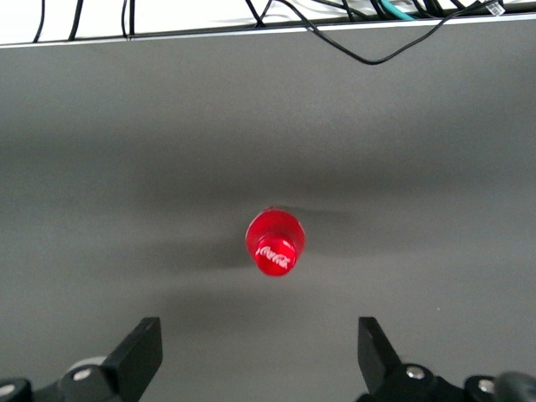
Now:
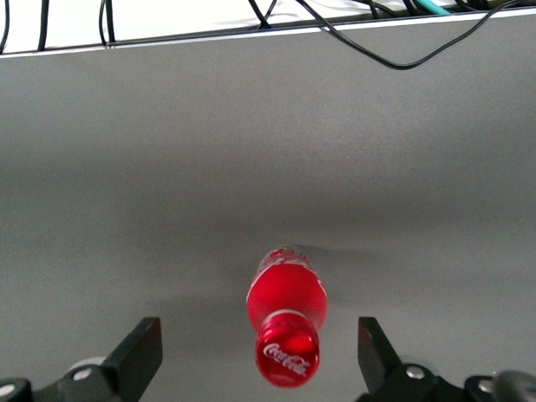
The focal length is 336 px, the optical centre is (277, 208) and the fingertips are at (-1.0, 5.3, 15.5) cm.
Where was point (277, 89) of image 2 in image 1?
[269, 78]
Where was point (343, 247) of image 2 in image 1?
[325, 208]
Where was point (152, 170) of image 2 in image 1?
[165, 143]
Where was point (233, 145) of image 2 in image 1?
[233, 124]
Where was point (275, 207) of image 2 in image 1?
[267, 175]
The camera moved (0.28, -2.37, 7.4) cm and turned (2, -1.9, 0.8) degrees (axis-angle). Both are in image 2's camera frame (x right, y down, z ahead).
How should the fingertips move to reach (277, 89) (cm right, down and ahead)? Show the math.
Match in image 1: (269, 78)
Lens distortion: small
Corrected for the turn = (269, 78) rotated by (-2, 1.9, -0.8) degrees = (278, 91)
Parallax in y = 91 − 89 = 2 px, too small to triangulate
Estimated depth ≈ 31.8 cm
Right of the camera = (x − centre x) × depth ÷ focal length = (277 − 277) × 31.8 ÷ 336 = 0.0 cm
Down from the camera = (y − centre y) × depth ÷ focal length = (89 − 208) × 31.8 ÷ 336 = -11.3 cm
From the fingertips = (right, down, depth) − fingertips = (0.0, -11.3, 31.8) − (-1.0, 5.3, 15.5) = (1.0, -16.6, 16.3) cm
Between the fingers? no
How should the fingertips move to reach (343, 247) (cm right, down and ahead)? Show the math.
Match in image 1: (325, 208)
Lens distortion: small
Corrected for the turn = (325, 208) rotated by (-2, 1.9, -0.8) degrees = (337, 219)
Parallax in y = 219 − 247 = -28 px
Pixels from centre = 219 − 208 = 11 px
Depth = (focal length × move down − pixels from centre × move ahead) ÷ parallax = (336 × (-2.37) − 11 × 7.4) ÷ (-28) = (-796.32 − 81.4) ÷ (-28) = -877.72 ÷ (-28) = 31.3 cm
Right of the camera = (x − centre x) × depth ÷ focal length = (343 − 277) × 31.3 ÷ 336 = 6.1 cm
Down from the camera = (y − centre y) × depth ÷ focal length = (247 − 208) × 31.3 ÷ 336 = 3.6 cm
From the fingertips = (right, down, depth) − fingertips = (6.1, 3.6, 31.3) − (-1.0, 5.3, 15.5) = (7.1, -1.7, 15.8) cm
Between the fingers? no
